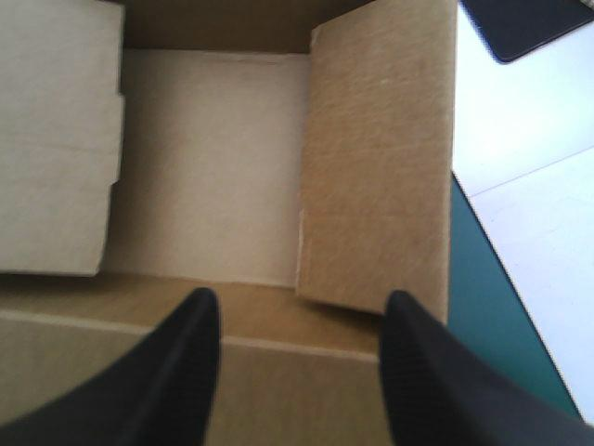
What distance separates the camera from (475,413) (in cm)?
6.8

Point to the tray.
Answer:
(214,158)

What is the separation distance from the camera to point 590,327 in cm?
41.3

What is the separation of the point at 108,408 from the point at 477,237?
280mm

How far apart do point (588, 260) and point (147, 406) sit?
1.509ft

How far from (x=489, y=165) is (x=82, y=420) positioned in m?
0.461

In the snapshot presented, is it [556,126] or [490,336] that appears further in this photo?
[556,126]

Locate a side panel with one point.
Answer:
[380, 158]

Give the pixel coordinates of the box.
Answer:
[270, 325]

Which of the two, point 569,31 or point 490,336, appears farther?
point 569,31

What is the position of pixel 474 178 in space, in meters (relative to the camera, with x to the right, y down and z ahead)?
(0.179, -0.022, 0.462)

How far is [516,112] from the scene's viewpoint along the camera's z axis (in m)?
0.467

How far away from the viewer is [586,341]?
1.350 ft

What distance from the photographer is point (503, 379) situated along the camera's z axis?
0.080 metres

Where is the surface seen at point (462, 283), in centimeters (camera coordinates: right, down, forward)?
(11.1, 5.5, 30.5)

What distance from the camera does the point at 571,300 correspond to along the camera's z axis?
419 mm

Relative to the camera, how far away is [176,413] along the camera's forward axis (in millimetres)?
83

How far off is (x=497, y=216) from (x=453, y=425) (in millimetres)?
410

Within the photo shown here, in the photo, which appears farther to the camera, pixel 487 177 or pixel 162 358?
pixel 487 177

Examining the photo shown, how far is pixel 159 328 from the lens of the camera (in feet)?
0.313
